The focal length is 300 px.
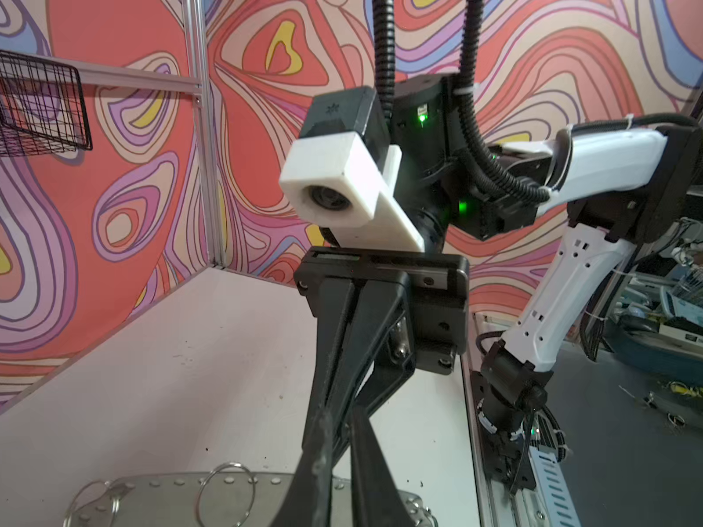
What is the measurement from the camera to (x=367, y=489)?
0.06 meters

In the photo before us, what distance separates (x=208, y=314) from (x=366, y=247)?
62.1cm

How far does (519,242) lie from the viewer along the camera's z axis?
707 mm

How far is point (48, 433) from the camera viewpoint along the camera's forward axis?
16.59 inches

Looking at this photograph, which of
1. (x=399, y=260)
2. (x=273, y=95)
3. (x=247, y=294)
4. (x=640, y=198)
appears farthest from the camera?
(x=247, y=294)

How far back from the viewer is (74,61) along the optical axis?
459 mm

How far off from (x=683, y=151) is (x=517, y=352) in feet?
0.93

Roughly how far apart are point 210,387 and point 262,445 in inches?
5.76

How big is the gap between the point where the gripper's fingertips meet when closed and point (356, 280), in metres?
0.08

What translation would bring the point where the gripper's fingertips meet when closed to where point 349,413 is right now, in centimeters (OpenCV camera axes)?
(0.3, 1.4, 4.0)

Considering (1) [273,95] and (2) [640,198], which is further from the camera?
(1) [273,95]

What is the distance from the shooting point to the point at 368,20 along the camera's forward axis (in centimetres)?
59.1

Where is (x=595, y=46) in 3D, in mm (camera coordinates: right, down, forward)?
(433, -362, 535)

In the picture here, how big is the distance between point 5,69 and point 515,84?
2.684ft

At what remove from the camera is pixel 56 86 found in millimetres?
452

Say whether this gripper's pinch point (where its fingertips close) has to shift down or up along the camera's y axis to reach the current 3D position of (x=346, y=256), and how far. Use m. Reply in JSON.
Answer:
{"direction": "up", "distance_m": 0.054}

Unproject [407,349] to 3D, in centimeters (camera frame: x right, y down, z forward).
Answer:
(3.2, 4.6, 17.1)

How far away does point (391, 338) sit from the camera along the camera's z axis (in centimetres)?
17.0

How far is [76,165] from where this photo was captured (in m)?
0.51

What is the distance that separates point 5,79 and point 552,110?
2.947ft

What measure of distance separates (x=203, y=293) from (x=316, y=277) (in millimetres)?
681

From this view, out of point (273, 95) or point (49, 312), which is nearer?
point (49, 312)

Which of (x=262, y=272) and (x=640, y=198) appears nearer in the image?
(x=640, y=198)

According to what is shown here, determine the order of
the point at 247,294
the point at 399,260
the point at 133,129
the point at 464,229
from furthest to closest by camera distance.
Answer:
1. the point at 247,294
2. the point at 133,129
3. the point at 464,229
4. the point at 399,260

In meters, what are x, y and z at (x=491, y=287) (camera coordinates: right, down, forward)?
(0.356, 0.058, 0.769)

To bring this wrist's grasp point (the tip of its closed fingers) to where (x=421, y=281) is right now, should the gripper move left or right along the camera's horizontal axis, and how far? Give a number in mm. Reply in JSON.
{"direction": "right", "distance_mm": 42}

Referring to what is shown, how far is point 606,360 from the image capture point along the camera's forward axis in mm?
699
